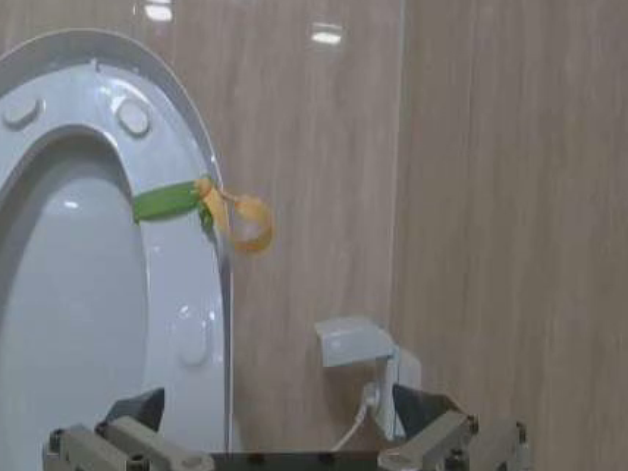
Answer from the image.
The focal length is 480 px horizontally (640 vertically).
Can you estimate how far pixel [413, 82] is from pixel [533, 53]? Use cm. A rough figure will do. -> approx. 33 centimetres
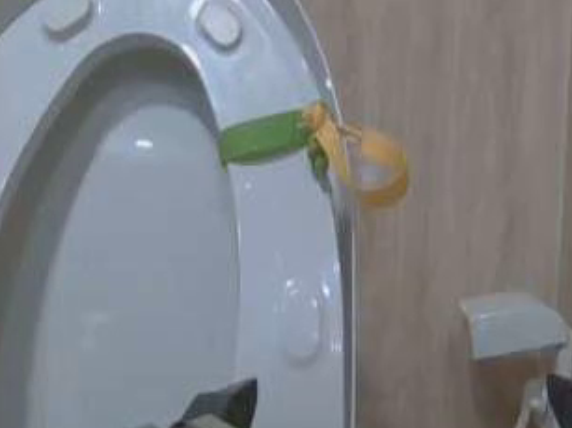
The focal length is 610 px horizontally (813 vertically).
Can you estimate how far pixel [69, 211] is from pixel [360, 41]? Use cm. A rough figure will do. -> approx. 42 centimetres
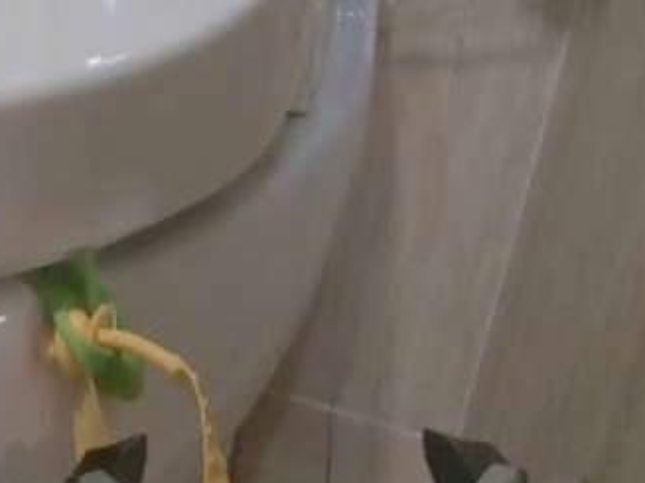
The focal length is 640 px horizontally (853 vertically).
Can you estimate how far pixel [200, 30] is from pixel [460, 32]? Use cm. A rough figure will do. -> approx. 58 centimetres
